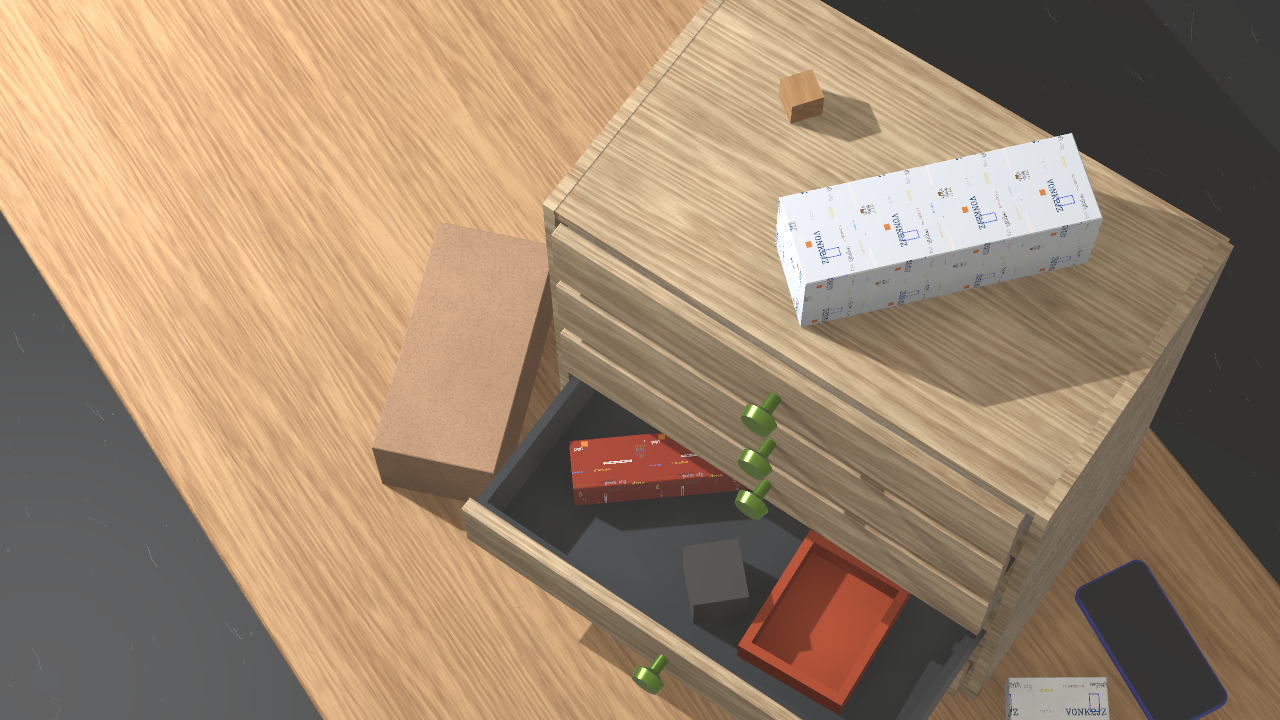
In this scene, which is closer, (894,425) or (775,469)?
(894,425)

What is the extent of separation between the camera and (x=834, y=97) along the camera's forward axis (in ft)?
5.995

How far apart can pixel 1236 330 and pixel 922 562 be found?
1436mm

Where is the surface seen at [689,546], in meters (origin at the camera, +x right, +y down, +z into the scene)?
(0.040, 0.152, 1.995)

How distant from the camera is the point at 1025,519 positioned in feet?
5.706

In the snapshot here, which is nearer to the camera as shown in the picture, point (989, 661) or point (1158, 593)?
point (989, 661)

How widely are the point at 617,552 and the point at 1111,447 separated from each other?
439 millimetres

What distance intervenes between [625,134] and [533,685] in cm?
53.5

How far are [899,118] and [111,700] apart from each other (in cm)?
156.0

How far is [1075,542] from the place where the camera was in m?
2.088

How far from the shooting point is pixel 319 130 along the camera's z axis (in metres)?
2.325

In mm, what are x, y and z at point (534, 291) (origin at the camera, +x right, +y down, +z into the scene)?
(-93, -60, 2158)

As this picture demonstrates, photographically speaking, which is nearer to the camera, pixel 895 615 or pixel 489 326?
pixel 895 615

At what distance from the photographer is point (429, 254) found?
2174 mm

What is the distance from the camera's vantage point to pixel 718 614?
200.7 cm

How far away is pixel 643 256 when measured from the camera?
1775 mm

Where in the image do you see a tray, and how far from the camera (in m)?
(823, 622), 2.015 m

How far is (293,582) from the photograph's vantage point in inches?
84.30
